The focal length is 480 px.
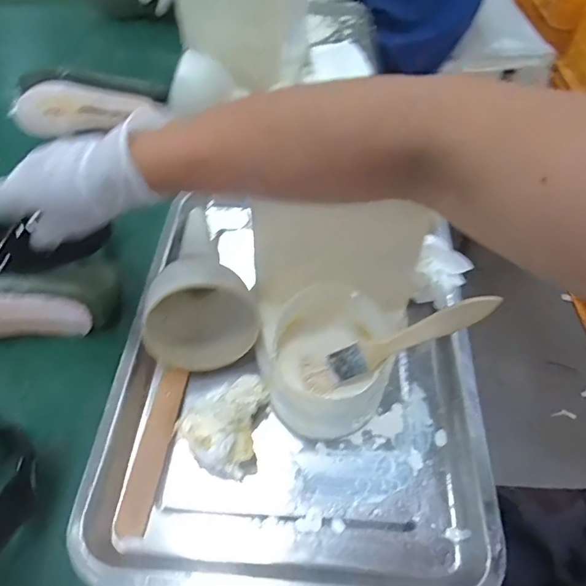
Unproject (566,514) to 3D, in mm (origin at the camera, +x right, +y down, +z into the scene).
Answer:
(256, 207, 450)

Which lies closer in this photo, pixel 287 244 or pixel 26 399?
pixel 287 244

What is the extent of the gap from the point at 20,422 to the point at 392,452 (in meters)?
0.335

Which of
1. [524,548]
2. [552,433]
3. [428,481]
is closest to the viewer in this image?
[428,481]

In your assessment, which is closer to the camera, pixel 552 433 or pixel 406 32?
pixel 406 32

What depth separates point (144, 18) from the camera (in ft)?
2.991

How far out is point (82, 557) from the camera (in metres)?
0.315

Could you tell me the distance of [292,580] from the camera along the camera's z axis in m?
0.314

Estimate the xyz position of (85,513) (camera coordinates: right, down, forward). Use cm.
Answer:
(-14.4, 15.2, 33.2)

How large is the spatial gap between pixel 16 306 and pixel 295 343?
0.917ft

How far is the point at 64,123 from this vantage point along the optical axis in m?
0.678

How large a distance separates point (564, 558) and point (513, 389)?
88.8 cm

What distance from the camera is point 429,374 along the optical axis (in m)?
0.412

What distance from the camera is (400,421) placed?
38.9cm

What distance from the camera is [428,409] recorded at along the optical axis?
395 millimetres

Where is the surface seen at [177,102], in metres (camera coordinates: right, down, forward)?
(-0.138, -0.229, 0.576)

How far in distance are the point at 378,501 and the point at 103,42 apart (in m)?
0.971

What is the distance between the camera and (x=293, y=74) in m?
0.669

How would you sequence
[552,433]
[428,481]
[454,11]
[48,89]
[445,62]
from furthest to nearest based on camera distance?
[552,433]
[445,62]
[454,11]
[48,89]
[428,481]

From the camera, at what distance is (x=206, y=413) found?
14.11 inches

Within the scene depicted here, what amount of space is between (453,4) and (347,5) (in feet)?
0.763

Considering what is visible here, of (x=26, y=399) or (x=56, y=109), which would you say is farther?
(x=56, y=109)

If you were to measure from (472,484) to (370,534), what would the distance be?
3.23 inches
